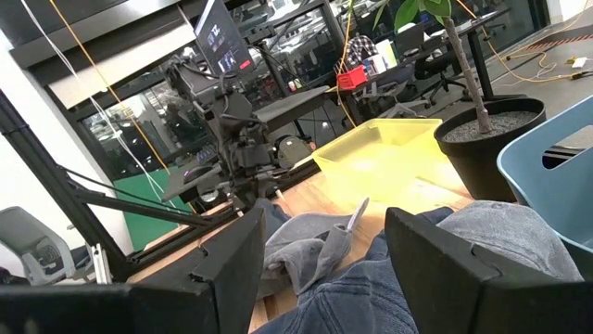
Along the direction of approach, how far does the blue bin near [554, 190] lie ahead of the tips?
~5.6 in.
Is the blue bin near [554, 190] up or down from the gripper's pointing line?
Down.
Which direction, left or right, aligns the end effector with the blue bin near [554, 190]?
Right.
